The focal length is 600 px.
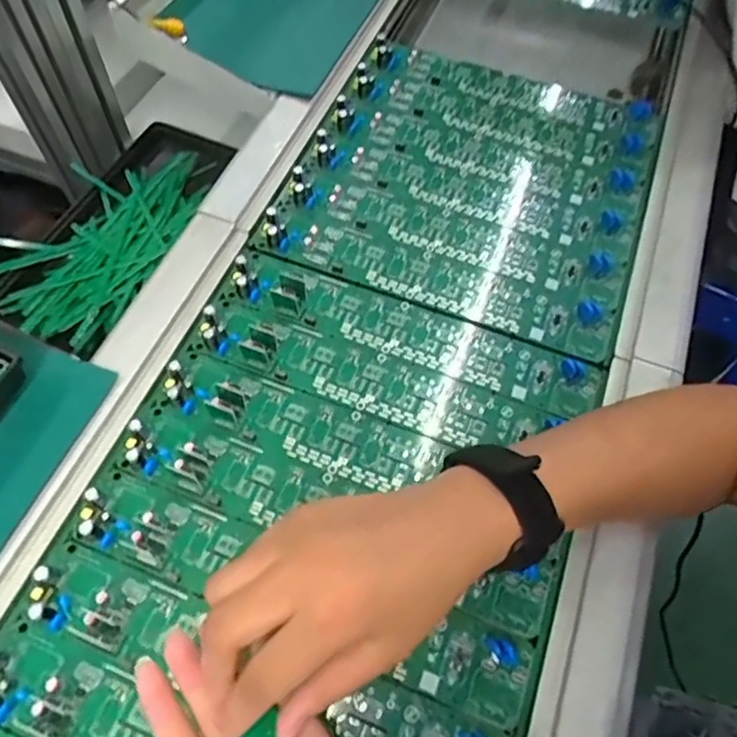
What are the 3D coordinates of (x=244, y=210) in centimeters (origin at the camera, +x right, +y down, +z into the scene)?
(-9.8, -12.5, 47.9)

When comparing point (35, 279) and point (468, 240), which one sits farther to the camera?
point (35, 279)

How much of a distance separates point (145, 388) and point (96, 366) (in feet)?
0.136

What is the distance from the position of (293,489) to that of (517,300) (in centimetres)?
21.7

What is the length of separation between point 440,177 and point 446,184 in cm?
1.1

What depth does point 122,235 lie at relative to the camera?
0.572 m

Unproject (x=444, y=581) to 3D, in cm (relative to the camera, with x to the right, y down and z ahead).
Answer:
(3.2, 9.0, 25.6)

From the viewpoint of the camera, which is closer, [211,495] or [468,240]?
[211,495]

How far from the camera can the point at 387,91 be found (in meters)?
0.564

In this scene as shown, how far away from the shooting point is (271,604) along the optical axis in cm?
23.5

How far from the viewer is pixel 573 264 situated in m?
0.472

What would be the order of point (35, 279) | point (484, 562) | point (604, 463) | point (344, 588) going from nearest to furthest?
point (344, 588) → point (484, 562) → point (604, 463) → point (35, 279)

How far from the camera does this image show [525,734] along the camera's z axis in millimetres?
322

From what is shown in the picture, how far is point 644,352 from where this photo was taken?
16.74 inches

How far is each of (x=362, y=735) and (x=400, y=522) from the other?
0.139 metres

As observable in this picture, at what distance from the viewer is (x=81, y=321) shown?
52.8 cm

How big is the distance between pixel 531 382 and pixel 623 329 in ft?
0.261

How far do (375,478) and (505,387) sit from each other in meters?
0.114

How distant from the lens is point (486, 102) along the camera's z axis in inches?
22.44

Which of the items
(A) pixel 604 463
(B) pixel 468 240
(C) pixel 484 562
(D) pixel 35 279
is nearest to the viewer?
(C) pixel 484 562

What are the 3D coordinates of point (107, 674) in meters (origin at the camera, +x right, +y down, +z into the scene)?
(-0.143, 0.167, 0.331)

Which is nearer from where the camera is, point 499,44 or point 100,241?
point 100,241

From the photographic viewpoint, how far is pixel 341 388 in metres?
0.418
